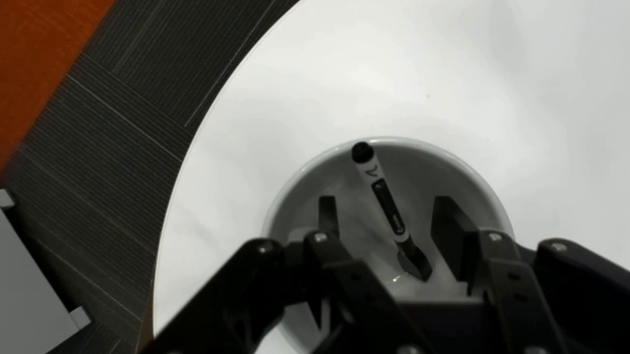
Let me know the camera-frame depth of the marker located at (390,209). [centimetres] 18.2cm
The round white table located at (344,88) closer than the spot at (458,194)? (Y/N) N
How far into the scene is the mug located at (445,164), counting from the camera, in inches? 6.7in
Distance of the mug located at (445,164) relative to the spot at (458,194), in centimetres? 2.1cm
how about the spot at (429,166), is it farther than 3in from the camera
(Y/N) Y
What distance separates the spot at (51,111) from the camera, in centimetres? 99.9cm
